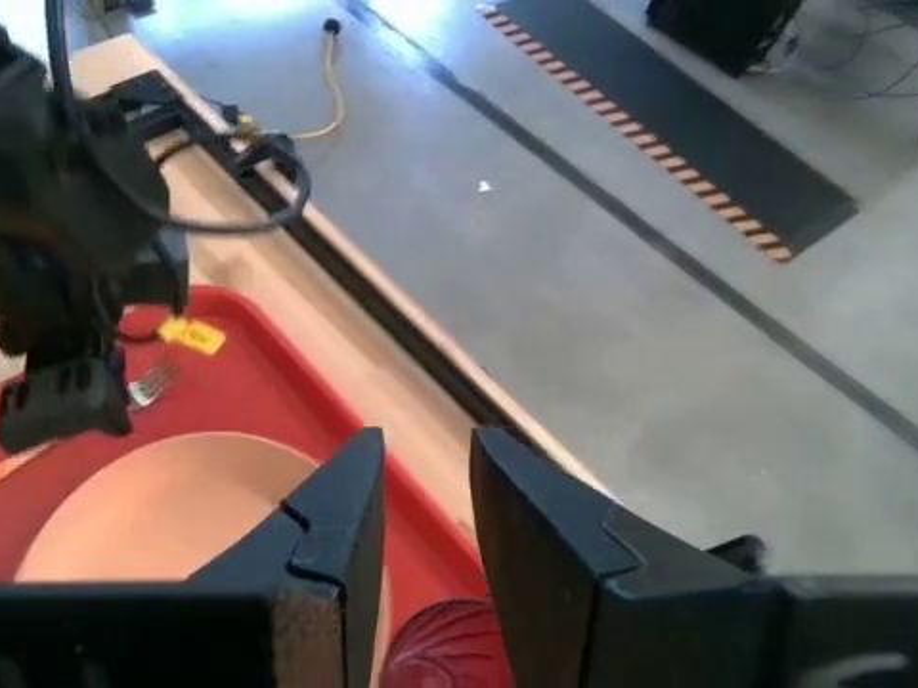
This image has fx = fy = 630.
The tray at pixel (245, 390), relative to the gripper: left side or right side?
Left, no doubt.
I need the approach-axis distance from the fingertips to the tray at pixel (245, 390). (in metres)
Around 0.396m to go.
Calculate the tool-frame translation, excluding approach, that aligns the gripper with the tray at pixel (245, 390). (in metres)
Shift 0.123m to the left and 0.172m down.
